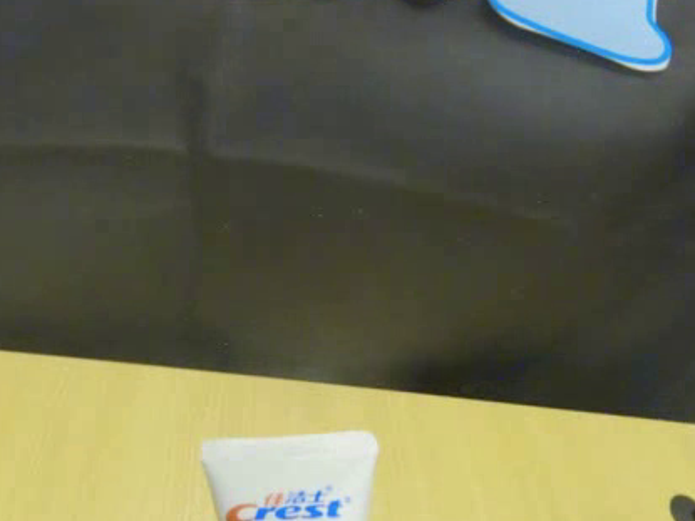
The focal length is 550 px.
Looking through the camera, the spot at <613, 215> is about 51.9 cm away.
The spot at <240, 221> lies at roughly 49.6 cm from the camera.
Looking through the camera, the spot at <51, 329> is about 51.0 cm away.
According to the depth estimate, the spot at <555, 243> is 52.7 cm from the camera.
